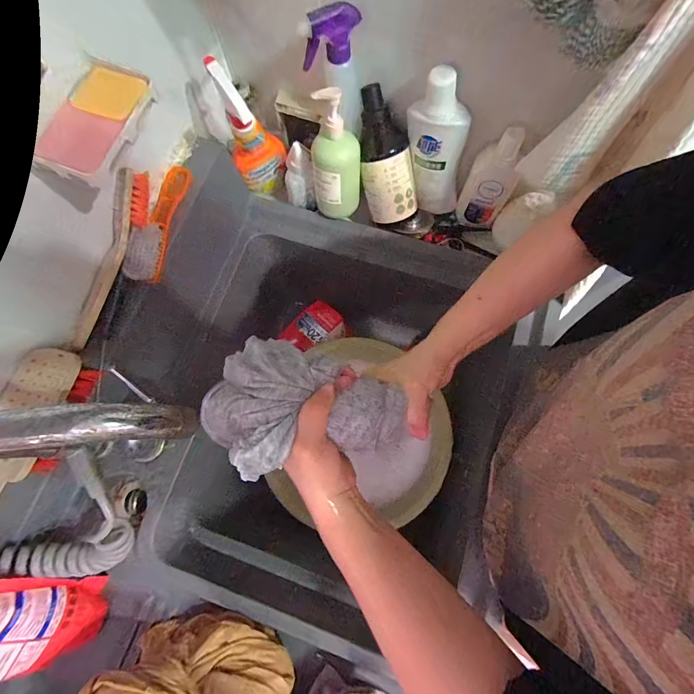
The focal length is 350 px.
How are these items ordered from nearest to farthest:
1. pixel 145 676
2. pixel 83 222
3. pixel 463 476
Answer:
pixel 145 676, pixel 83 222, pixel 463 476

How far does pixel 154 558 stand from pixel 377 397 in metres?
0.38

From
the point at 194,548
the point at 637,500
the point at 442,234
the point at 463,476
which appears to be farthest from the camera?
the point at 442,234

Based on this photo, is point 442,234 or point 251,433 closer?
point 251,433

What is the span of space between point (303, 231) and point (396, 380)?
1.312 feet

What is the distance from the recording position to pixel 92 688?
0.34 meters

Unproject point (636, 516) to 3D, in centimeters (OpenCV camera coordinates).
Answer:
(17.6, 10.3, 21.0)

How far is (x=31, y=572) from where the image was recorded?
0.38 m

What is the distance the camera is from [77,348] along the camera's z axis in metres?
0.45

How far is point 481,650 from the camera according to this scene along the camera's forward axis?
264mm

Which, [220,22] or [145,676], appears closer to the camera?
[145,676]

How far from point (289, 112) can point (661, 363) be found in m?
0.64

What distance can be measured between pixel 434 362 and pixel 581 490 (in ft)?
0.55

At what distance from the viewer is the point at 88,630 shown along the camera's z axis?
0.43m

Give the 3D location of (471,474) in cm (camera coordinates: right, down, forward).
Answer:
(20.6, 21.1, 57.3)

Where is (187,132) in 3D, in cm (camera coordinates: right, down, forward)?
(-25.1, -33.9, 54.4)

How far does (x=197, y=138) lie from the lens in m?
0.56

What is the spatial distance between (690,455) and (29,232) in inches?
25.14

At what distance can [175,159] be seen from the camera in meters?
0.54

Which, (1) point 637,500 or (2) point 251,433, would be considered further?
(2) point 251,433

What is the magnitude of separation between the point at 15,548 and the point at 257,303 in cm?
48.1

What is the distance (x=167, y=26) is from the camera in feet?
1.52

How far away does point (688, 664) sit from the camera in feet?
0.53
